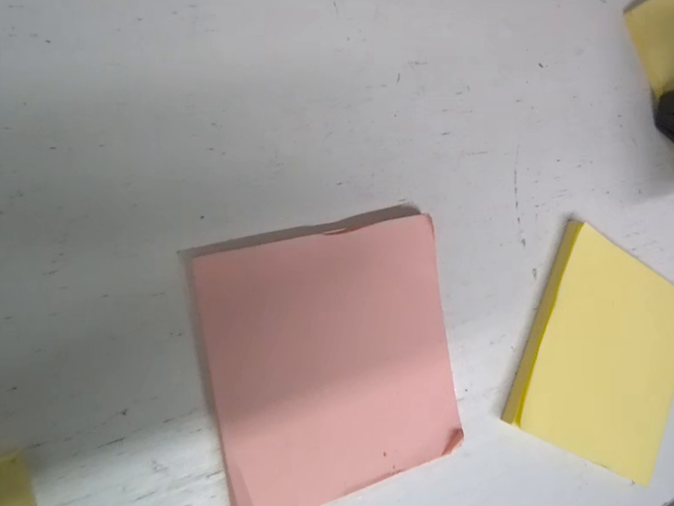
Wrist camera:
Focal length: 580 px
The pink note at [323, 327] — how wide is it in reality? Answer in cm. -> 8cm.
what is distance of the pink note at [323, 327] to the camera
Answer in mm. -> 178mm.
